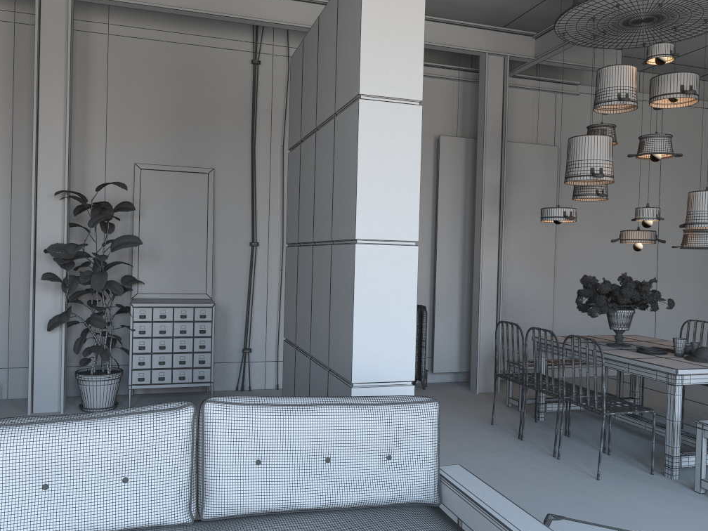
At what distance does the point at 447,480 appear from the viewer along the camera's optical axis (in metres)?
2.62

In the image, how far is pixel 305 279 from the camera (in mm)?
4722

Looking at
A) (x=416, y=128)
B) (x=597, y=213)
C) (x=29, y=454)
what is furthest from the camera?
(x=597, y=213)

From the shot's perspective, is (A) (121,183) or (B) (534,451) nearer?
(B) (534,451)

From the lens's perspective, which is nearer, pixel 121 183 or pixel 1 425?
pixel 1 425

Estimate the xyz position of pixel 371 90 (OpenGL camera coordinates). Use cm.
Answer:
(10, 100, -354)

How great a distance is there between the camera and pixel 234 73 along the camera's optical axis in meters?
6.87

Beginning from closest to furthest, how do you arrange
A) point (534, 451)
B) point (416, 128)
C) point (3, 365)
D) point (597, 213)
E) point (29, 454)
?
1. point (29, 454)
2. point (416, 128)
3. point (534, 451)
4. point (3, 365)
5. point (597, 213)

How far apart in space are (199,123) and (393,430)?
5.08 meters

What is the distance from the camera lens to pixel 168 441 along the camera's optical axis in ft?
7.55

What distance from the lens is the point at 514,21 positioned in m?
7.29

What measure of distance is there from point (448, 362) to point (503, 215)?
1886mm

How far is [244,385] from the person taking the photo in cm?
697

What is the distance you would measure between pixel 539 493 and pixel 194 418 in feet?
8.74

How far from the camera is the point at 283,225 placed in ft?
23.0

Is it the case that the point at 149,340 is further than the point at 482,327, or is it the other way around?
the point at 482,327

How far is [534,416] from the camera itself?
609 cm

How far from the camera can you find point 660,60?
4.92m

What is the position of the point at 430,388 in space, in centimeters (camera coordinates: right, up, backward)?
(90, -144, -730)

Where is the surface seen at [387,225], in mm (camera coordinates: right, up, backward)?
(192, 233, -3587)

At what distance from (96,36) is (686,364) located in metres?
6.26

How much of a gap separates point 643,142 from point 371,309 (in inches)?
118

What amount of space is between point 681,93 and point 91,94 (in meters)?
5.66
